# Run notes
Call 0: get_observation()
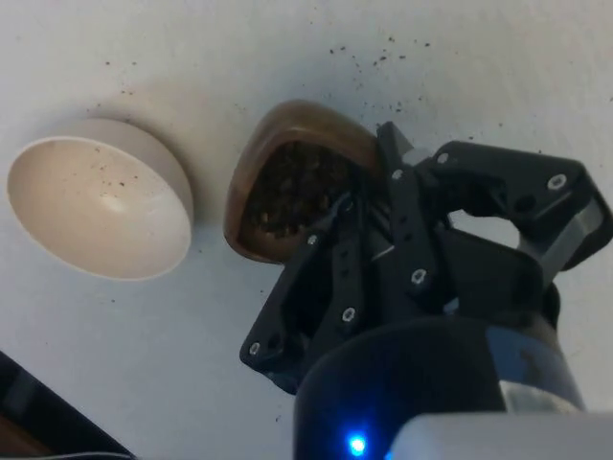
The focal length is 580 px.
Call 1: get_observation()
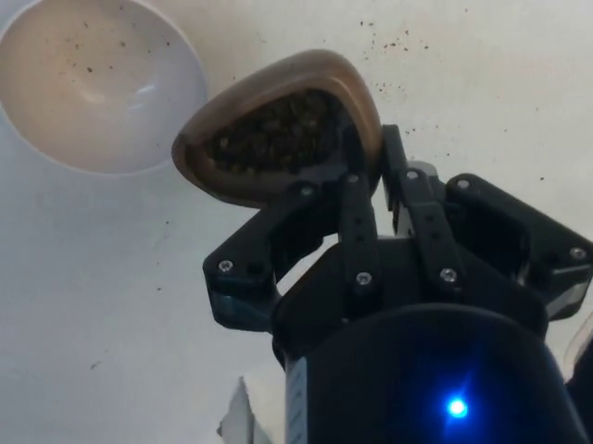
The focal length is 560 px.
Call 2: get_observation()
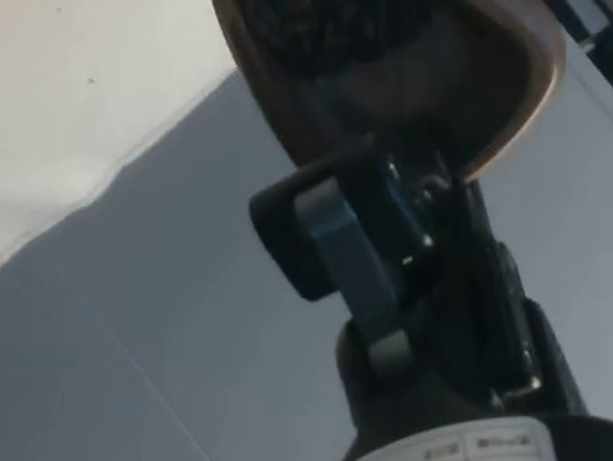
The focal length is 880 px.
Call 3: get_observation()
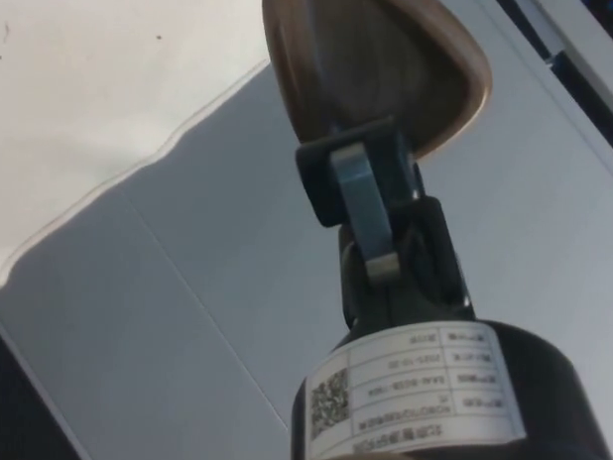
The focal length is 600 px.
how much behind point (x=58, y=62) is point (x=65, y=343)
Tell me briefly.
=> Close to 85.2 cm.
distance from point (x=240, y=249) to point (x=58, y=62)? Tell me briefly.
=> Estimated: 78.0 cm.
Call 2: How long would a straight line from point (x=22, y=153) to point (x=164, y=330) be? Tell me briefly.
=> 72.6 cm
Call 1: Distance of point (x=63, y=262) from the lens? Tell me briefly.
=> I'd say 48.6 cm.
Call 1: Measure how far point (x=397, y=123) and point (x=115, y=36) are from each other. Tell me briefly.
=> The distance is about 21.6 cm.
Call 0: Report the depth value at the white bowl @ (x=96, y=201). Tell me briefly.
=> Looks like 42.9 cm.
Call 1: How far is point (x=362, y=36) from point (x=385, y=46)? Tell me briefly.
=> Around 1.9 cm.
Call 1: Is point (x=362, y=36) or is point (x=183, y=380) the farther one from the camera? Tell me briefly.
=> Point (x=183, y=380) is deeper.
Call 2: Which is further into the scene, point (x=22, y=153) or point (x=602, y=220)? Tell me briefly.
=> That would be point (x=602, y=220).
